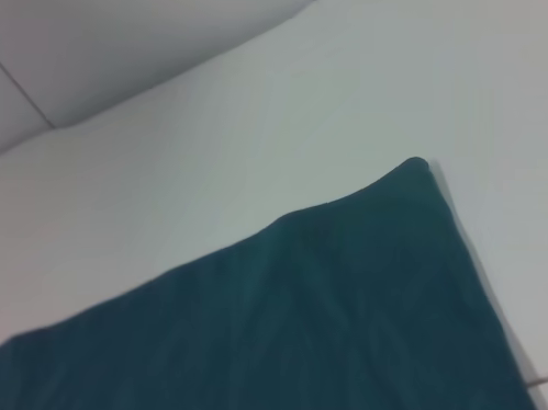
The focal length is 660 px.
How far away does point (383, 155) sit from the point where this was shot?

0.496 m

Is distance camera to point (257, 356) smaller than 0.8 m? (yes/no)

yes

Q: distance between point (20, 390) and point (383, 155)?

0.315 m

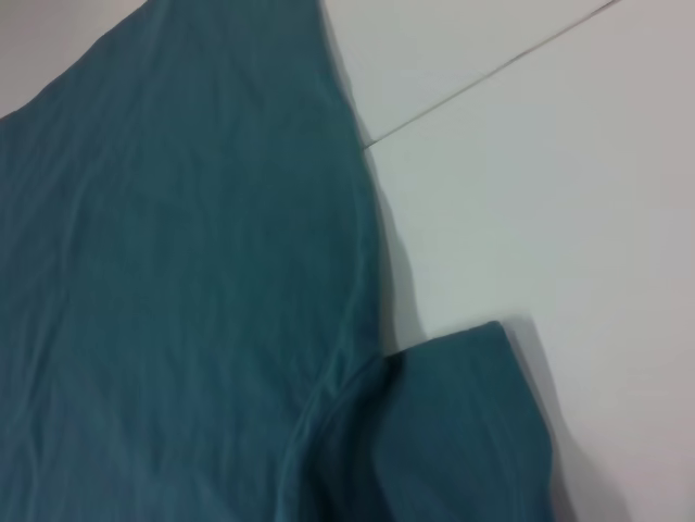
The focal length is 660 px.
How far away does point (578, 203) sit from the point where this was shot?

0.269 m

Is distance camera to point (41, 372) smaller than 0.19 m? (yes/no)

no

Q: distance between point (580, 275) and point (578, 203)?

0.032 m

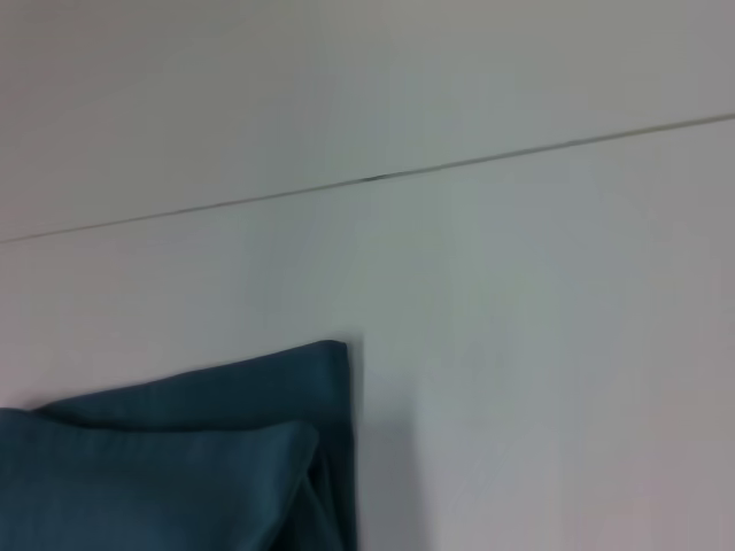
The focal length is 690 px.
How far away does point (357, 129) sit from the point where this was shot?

0.430 m

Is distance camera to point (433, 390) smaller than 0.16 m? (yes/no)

no

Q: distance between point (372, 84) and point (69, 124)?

0.276 m

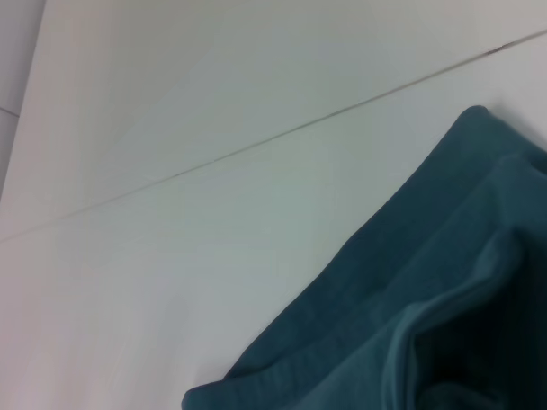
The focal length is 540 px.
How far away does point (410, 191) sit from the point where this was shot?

0.318 m

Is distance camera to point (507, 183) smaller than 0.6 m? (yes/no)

yes

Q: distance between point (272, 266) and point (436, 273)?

0.123 m

